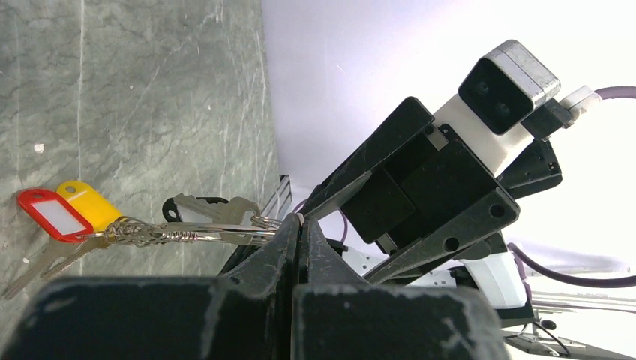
the point at (328, 280) or the point at (103, 79) farther away: point at (103, 79)
distance from camera to the point at (562, 298) (cm): 74
the point at (470, 192) depth estimate (cm): 19
Euclidean the point at (113, 24)–the point at (103, 79) (cm): 5
depth excess of the point at (373, 111) over the point at (113, 24) (cm): 43
range to the point at (251, 26) (cm): 54
